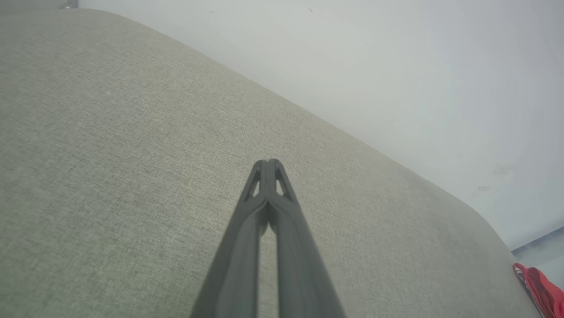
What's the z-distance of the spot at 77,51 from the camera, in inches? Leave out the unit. 10.0
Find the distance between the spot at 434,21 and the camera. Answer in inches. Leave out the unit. 19.9
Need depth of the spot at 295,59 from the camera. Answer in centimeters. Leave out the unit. 58.9
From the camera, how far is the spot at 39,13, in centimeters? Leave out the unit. 27.8
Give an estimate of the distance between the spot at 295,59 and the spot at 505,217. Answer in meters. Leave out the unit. 1.059
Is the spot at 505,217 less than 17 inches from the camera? no
